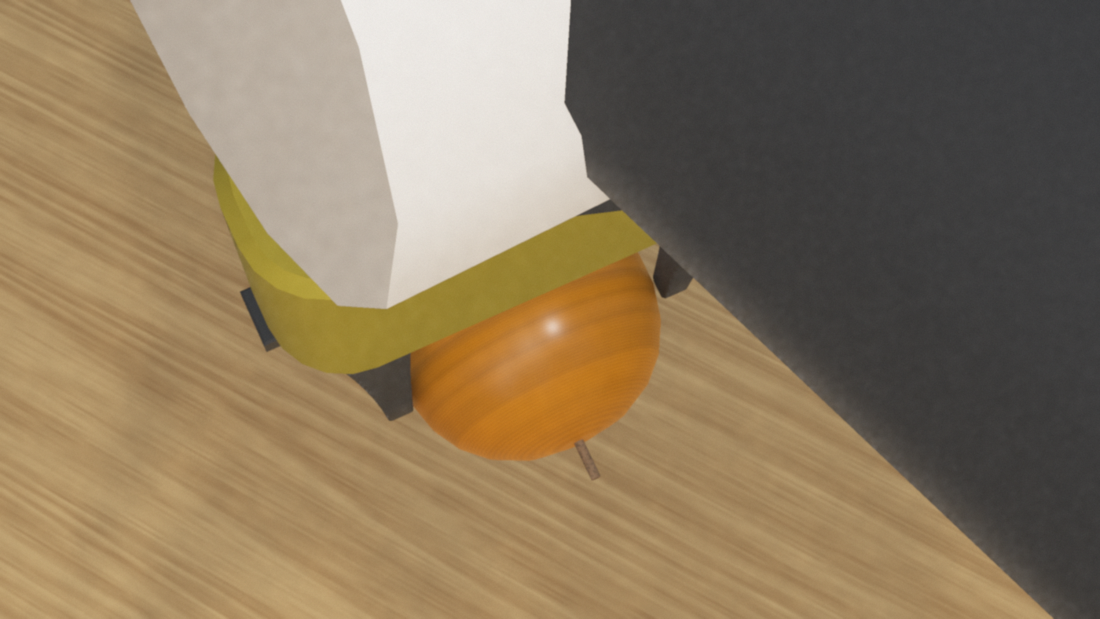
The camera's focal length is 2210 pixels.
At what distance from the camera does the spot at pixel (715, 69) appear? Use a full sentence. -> Seen from the camera, the spot at pixel (715, 69) lies at a depth of 0.198 metres.
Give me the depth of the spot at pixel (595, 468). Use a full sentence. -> The estimated depth of the spot at pixel (595, 468) from the camera is 0.544 metres.
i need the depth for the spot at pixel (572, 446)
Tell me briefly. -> The depth of the spot at pixel (572, 446) is 0.549 metres.
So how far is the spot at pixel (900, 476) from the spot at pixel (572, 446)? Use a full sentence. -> The actual distance between the spot at pixel (900, 476) and the spot at pixel (572, 446) is close to 0.195 metres.
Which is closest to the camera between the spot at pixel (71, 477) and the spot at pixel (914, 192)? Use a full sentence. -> Of the spot at pixel (71, 477) and the spot at pixel (914, 192), the shallower in depth is the spot at pixel (914, 192).
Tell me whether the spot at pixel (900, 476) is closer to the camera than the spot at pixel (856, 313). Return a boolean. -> False
